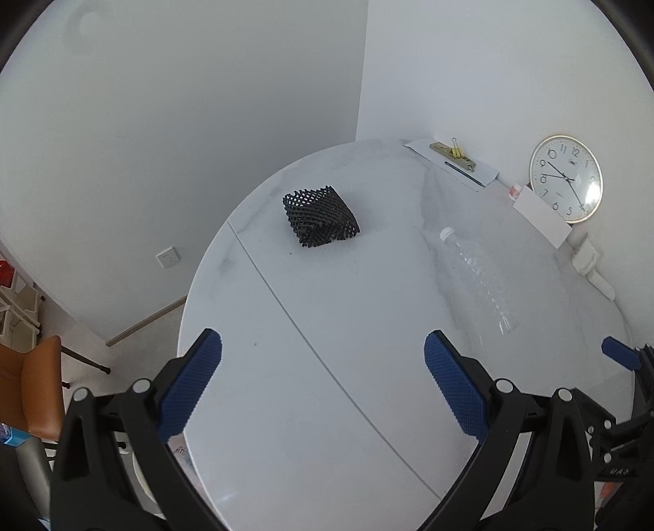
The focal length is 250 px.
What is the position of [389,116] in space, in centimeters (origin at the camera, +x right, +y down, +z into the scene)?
(28.9, -64.7, 92.2)

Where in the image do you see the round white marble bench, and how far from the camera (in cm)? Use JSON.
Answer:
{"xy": [327, 428], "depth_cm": 26.9}

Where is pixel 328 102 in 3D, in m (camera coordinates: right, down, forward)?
(0.024, -0.702, 0.920)

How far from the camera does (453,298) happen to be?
388 millimetres

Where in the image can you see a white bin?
(144,478)

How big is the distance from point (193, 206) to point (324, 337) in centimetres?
82.9

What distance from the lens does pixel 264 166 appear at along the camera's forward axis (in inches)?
38.43

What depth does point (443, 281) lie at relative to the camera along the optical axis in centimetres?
41.0

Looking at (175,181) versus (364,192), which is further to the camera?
(175,181)

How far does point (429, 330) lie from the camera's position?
1.163ft

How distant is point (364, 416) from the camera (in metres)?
0.281

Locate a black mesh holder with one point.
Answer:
(321,216)

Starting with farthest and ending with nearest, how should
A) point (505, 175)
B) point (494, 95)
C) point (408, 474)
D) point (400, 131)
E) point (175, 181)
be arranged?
point (400, 131) > point (175, 181) > point (505, 175) > point (494, 95) > point (408, 474)

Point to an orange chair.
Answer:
[28,389]

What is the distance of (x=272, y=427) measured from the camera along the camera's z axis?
266mm

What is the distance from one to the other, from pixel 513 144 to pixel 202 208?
116.8 cm

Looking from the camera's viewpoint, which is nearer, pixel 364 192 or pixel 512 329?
pixel 512 329

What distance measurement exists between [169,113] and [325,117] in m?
0.655

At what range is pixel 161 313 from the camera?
113.2cm

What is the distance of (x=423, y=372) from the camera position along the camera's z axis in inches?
12.35

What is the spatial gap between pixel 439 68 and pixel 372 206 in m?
0.649

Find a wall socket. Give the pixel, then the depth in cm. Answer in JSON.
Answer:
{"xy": [167, 257], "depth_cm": 96.7}
